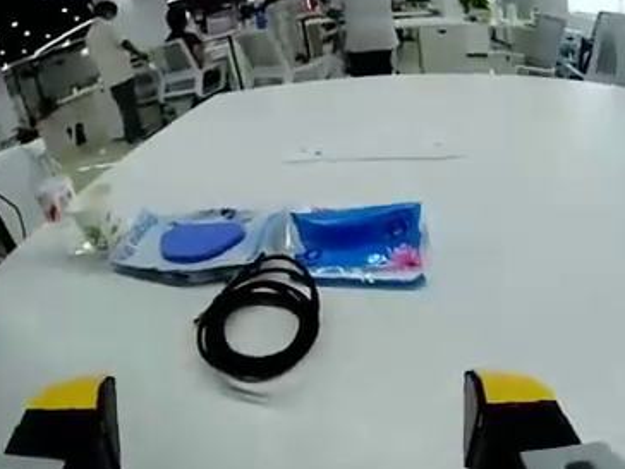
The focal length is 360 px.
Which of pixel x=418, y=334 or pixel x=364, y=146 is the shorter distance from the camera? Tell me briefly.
Pixel x=418, y=334, I think.
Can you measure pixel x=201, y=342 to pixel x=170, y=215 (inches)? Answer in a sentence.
I get 10.0 inches.
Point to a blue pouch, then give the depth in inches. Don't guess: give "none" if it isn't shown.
x=359, y=243, 14.1 inches
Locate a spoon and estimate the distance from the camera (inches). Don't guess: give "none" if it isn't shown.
none
